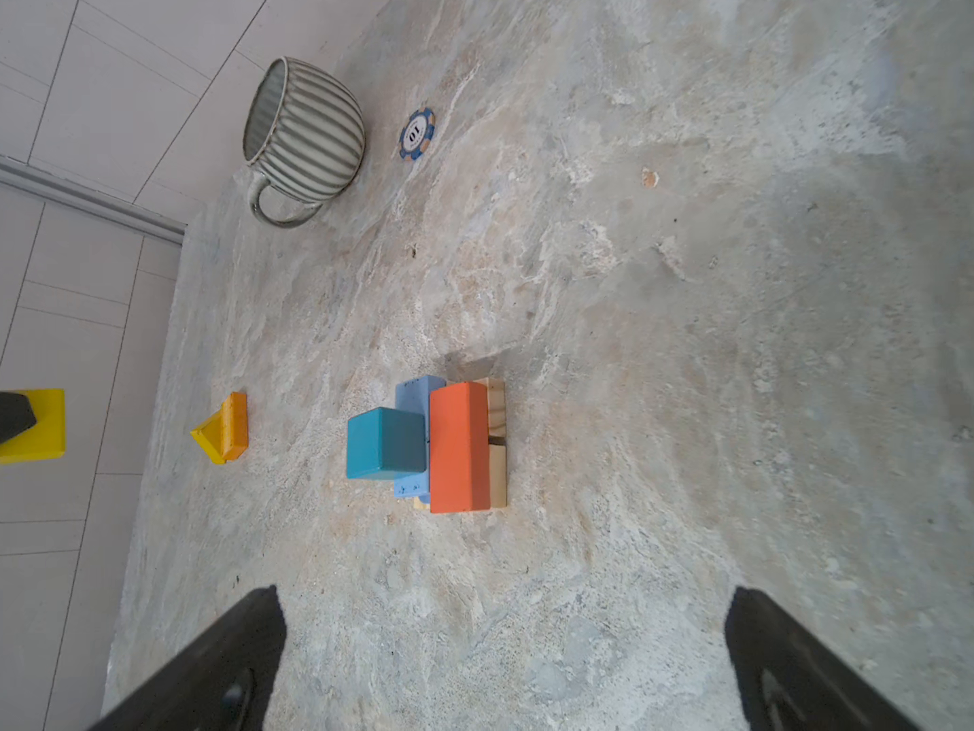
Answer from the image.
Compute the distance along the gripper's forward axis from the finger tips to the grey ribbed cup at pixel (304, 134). roughly 0.34m
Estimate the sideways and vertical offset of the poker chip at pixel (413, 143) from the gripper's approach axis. 0.07m left, then 0.06m up
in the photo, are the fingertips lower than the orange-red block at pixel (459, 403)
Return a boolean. true
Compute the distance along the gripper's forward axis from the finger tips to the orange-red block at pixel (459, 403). roughly 0.14m
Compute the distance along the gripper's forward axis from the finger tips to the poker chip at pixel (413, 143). roughly 0.33m
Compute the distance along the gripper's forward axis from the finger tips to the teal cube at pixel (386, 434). roughly 0.12m
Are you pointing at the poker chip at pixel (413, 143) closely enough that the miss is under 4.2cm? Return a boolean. false
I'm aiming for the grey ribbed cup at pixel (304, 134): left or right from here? left
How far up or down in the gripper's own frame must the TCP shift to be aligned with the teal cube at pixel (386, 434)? 0.05m down
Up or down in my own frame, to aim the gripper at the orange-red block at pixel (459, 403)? down
